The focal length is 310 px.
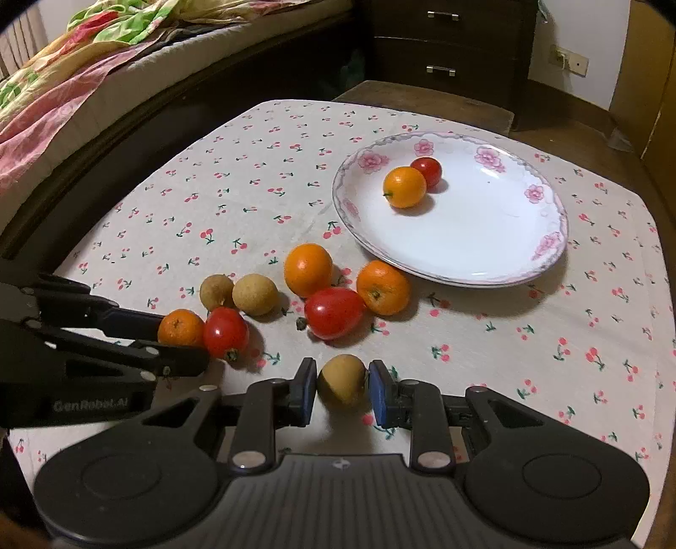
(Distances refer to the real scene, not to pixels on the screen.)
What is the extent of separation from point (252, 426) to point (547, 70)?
1.50 meters

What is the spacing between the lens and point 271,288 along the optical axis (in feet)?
0.65

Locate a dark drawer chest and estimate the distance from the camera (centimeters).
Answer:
(444, 42), 69.4 centimeters

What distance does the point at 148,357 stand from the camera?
0.415 feet

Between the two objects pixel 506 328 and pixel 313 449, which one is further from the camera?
pixel 506 328

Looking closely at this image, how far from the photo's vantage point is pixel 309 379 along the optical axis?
4.66 inches

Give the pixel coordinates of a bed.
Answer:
(85, 63)

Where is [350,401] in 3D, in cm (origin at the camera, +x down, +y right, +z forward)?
(4.8, 0.5, 13.5)

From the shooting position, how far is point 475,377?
170 mm

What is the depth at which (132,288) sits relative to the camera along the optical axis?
0.23 m

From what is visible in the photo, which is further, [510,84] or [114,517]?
[510,84]

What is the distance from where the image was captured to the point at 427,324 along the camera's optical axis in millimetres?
193

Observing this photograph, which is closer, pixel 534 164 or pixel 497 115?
pixel 534 164

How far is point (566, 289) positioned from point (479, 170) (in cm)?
13.7

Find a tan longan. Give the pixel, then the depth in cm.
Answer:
(341,379), 13.4 cm

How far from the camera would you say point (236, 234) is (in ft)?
0.83

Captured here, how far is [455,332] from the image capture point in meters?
0.19

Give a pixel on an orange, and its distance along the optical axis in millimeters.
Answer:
(181, 327), 177 millimeters

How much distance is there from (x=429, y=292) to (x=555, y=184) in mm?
214

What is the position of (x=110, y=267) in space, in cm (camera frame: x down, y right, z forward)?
(-2.6, -22.5, 24.8)

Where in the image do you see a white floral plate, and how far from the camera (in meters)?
[486, 258], 0.210 meters

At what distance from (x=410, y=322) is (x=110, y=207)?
39.3cm
